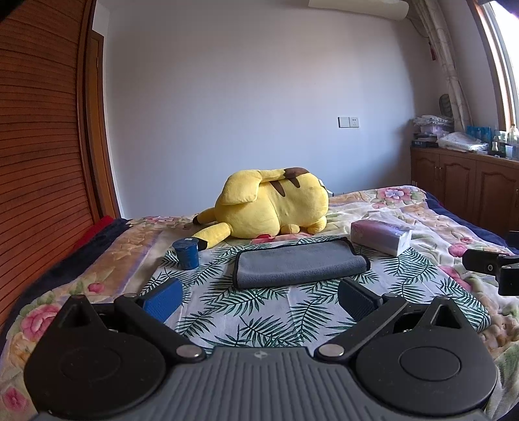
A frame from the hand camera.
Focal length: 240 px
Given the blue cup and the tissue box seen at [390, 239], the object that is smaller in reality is the blue cup.
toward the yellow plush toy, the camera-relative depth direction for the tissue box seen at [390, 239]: farther
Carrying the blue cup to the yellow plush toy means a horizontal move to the right in the frame.
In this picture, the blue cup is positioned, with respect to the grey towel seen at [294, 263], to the left.
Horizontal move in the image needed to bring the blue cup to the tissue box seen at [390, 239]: right.
